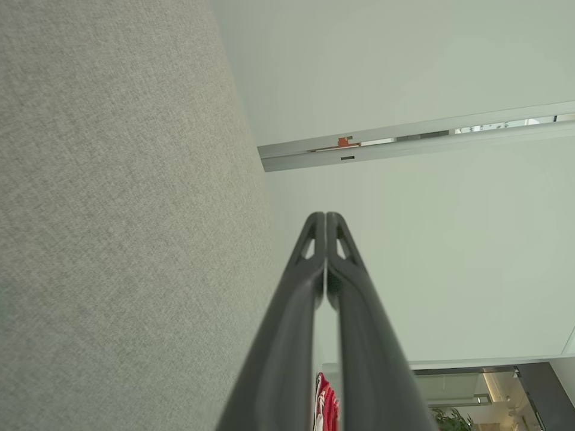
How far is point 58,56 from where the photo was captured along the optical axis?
0.519 ft

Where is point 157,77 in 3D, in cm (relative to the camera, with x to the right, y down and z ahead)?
(-10.0, -10.7, 22.9)

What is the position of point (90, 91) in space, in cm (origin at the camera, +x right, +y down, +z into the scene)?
(-11.5, -7.3, 17.5)

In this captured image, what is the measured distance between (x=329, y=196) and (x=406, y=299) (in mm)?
477

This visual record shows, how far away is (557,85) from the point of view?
558 millimetres

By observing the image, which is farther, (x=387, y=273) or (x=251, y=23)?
(x=387, y=273)

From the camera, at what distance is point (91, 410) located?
0.166 m

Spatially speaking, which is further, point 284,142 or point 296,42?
point 284,142

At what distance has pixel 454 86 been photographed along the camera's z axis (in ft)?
1.980

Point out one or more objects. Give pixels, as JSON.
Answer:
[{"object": "garment", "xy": [326, 407]}]

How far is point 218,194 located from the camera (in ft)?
0.987

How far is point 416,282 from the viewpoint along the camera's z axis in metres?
0.933

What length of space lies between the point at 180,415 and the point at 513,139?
0.813m

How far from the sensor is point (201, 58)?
299 millimetres

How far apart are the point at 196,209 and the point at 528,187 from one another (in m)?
0.826

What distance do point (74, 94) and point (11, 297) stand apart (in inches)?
4.25

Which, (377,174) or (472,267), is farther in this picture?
(472,267)

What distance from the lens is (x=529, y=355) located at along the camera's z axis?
104.1 cm
